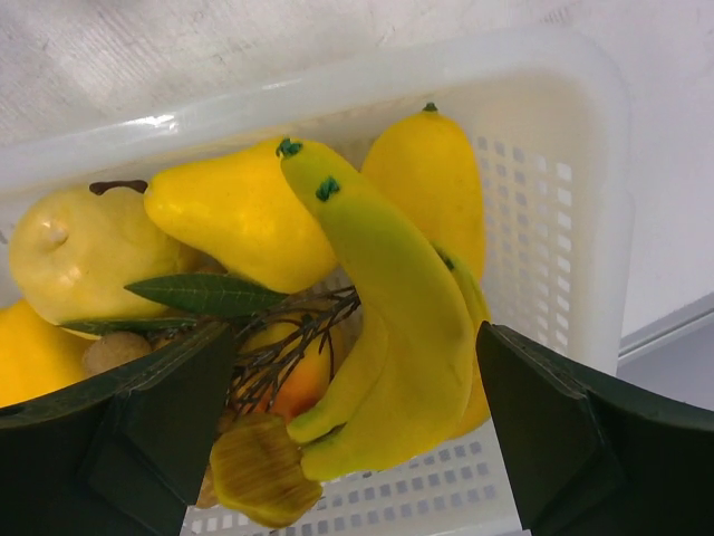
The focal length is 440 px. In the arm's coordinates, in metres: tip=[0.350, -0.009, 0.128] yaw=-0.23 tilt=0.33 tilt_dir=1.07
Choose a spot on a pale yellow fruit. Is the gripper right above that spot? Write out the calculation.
Pale yellow fruit: pixel (83, 245)
Where the gripper would land: (337, 252)
Error right in the picture ≈ -0.104 m
Error up in the picture ≈ 0.007 m
Picture right, in the arm's axes = (cos(yaw), sin(yaw)) = (cos(-0.23), sin(-0.23)) = (0.974, -0.228)
Picture up, in the arm's axes = (-sin(yaw), cos(yaw)) = (0.228, 0.974)
Move = error right * picture right + error up * picture up = -0.104 * (0.974, -0.228) + 0.007 * (0.228, 0.974) = (-0.100, 0.031) m
Goal = tip + move = (0.350, -0.009) + (-0.100, 0.031) = (0.250, 0.022) m
Length of the move = sqrt((-0.100)^2 + 0.031^2) = 0.105 m
Lined up (within 0.02 m)? 0.105 >= 0.02, so no
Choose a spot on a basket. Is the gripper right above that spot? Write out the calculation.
Basket: pixel (539, 99)
Where the gripper would land: (337, 252)
Error right in the picture ≈ 0.067 m
Error up in the picture ≈ 0.066 m
Picture right, in the arm's axes = (cos(yaw), sin(yaw)) = (cos(-0.23), sin(-0.23)) = (0.974, -0.228)
Picture up, in the arm's axes = (-sin(yaw), cos(yaw)) = (0.228, 0.974)
Move = error right * picture right + error up * picture up = 0.067 * (0.974, -0.228) + 0.066 * (0.228, 0.974) = (0.080, 0.049) m
Goal = tip + move = (0.350, -0.009) + (0.080, 0.049) = (0.430, 0.040) m
Length of the move = sqrt(0.080^2 + 0.049^2) = 0.094 m
Lined up (within 0.02 m)? 0.094 >= 0.02, so no
